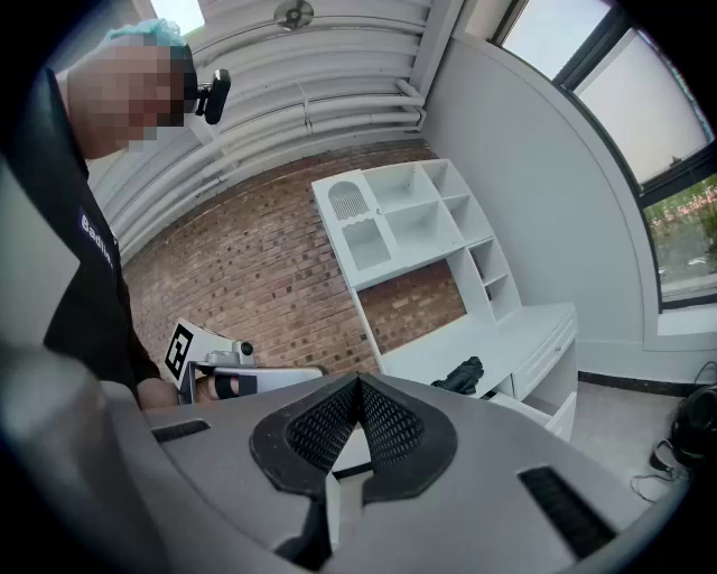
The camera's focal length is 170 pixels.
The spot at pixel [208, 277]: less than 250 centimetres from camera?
yes

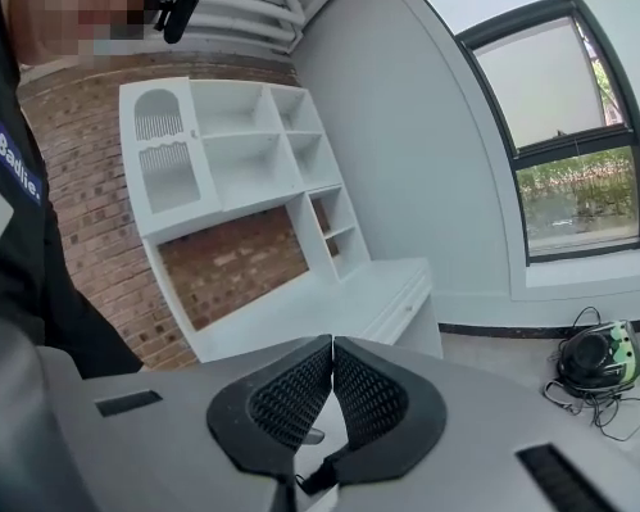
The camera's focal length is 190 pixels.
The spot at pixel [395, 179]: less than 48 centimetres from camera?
no

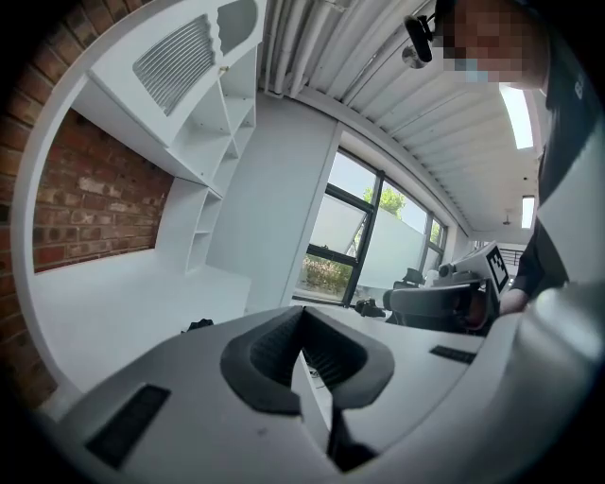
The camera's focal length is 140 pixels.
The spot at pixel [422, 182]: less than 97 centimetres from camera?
no

